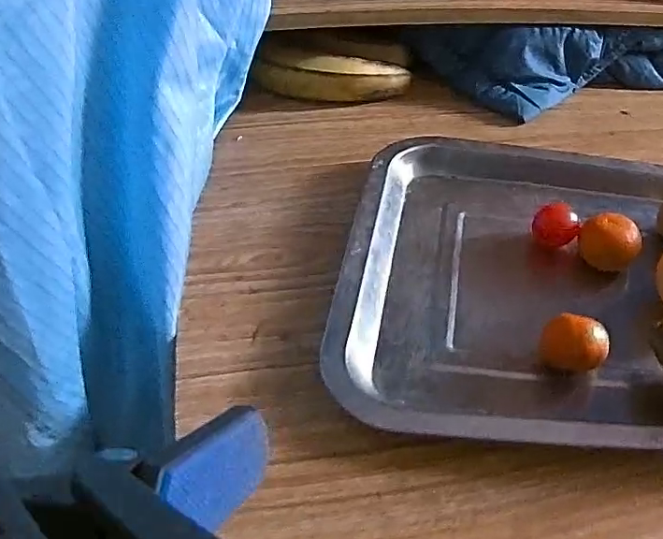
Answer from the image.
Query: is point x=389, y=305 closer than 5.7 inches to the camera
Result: no
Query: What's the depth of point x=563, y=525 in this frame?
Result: 9.4 inches
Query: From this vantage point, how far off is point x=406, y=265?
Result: 13.7 inches
